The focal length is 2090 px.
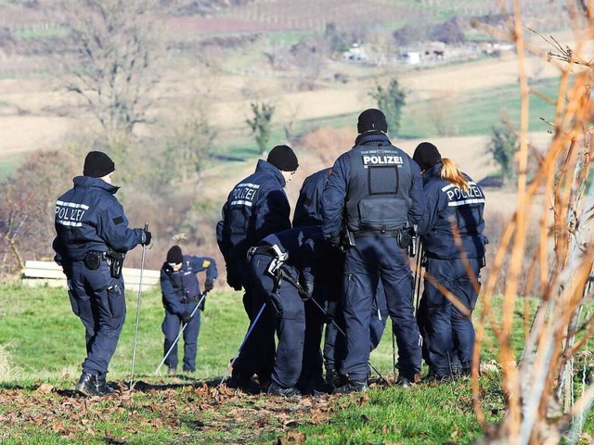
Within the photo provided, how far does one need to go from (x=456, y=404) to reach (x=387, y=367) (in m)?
17.7

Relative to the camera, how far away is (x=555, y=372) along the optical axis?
7.16 meters

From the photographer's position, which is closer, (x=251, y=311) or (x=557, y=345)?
(x=557, y=345)

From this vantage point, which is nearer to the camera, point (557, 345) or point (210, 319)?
point (557, 345)

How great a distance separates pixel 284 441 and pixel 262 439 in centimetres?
71

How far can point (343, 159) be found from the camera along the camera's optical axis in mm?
16516

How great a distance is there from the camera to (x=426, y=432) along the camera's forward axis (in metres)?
13.2

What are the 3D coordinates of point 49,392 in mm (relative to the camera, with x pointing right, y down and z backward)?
(-2144, 1476, -18094)

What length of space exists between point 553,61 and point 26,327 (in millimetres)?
35006

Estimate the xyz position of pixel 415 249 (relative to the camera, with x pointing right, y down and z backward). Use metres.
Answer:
(0.98, 0.23, -17.20)

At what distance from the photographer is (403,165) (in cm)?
1672

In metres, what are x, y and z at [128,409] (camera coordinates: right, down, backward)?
(-1.30, 1.44, -16.11)

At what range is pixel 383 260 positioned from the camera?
1647 cm

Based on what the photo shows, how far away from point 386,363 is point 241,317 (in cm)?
1306

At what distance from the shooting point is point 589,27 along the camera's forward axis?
7.05 meters

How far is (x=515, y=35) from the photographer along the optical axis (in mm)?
6559

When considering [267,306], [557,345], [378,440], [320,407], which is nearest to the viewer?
[557,345]

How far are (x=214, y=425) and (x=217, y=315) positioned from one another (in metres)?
31.4

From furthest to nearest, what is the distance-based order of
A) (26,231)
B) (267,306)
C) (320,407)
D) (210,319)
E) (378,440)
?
(26,231) > (210,319) > (267,306) > (320,407) > (378,440)

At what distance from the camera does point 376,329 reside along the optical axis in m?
20.0

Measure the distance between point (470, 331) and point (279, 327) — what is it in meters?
2.50

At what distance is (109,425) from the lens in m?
14.9

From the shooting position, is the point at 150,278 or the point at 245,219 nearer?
the point at 245,219
